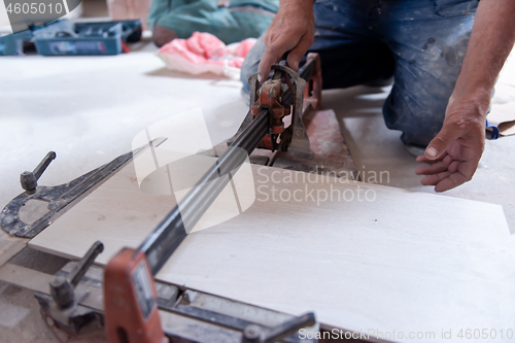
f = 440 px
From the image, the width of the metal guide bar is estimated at 42 mm.
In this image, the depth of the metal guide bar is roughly 787 mm.
